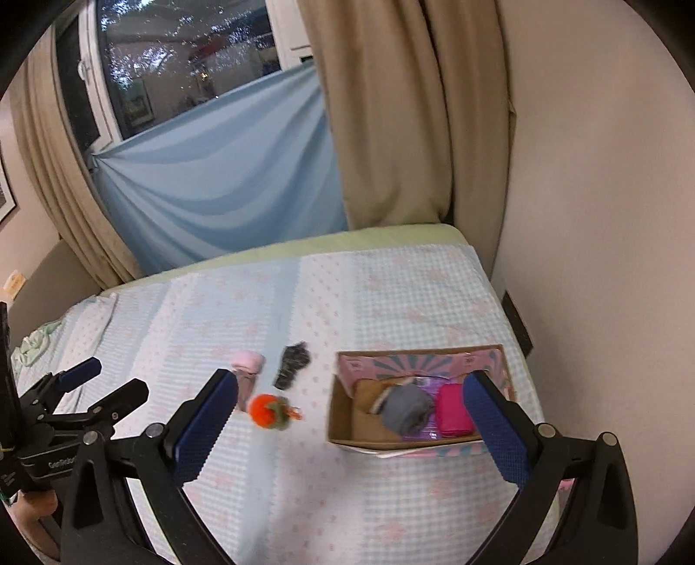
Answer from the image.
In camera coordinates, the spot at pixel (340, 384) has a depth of 47.2 cm.
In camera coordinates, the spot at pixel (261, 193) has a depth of 102.3 cm.
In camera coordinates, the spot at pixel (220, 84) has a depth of 77.9 cm.
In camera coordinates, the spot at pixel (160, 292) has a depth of 91.1 cm.
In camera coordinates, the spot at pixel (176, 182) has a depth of 92.0 cm.
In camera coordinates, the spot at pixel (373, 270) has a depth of 77.3 cm.
